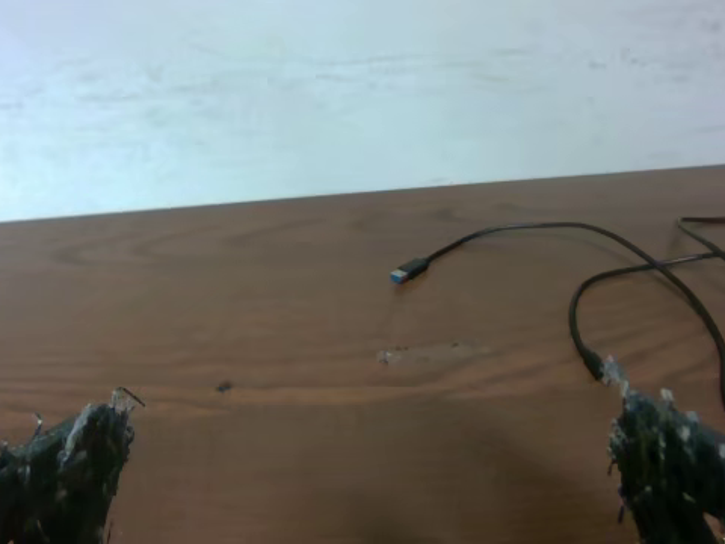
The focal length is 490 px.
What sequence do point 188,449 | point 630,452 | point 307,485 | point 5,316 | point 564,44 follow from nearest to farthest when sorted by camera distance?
1. point 630,452
2. point 307,485
3. point 188,449
4. point 5,316
5. point 564,44

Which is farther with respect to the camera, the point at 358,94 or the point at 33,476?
the point at 358,94

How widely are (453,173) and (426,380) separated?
341 mm

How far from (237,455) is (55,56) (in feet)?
1.610

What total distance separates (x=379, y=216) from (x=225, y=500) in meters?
0.355

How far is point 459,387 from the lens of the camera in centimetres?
33.0

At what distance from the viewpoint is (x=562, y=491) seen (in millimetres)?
261

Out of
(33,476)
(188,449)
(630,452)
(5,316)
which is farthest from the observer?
(5,316)

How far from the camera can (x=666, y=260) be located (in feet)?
1.449

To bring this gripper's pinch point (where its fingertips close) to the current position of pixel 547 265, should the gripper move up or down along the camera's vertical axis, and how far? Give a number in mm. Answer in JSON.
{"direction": "up", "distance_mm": 41}

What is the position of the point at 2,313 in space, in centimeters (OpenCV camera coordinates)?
(-33.2, 3.8, 44.6)

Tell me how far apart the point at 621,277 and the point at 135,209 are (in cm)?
55.8

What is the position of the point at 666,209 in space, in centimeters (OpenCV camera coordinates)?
(32.6, -6.7, 52.3)

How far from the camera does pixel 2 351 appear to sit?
398 millimetres

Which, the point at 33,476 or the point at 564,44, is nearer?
the point at 33,476

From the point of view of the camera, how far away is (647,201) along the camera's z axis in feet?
1.770

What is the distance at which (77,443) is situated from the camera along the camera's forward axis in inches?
3.12

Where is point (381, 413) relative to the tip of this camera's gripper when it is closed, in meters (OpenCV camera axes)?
(0.013, 0.056, 0.221)

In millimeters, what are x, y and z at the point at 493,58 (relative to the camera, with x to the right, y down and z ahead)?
(144, -236, 539)

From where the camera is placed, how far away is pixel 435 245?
0.493 metres

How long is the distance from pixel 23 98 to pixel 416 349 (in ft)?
1.733

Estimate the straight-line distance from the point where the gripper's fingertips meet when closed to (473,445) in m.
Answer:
0.217

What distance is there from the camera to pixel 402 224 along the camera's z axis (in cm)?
53.7

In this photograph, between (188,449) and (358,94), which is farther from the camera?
(358,94)

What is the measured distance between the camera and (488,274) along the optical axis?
1.457 feet

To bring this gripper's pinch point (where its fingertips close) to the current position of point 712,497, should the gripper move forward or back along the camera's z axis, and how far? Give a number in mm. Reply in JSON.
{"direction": "back", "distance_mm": 26}

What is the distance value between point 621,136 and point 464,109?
0.645 ft
